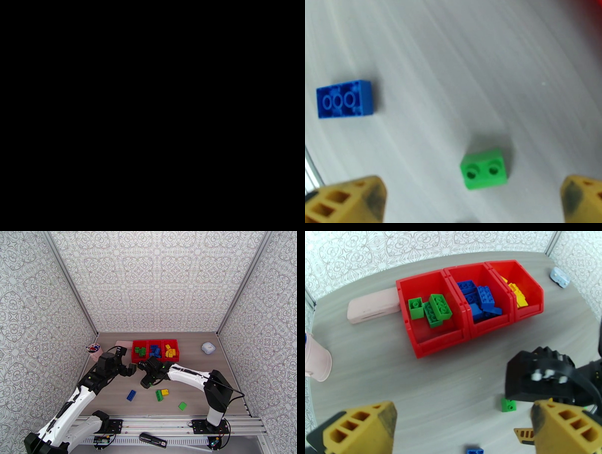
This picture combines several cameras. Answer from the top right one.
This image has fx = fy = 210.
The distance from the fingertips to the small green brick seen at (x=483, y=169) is 0.05 m.
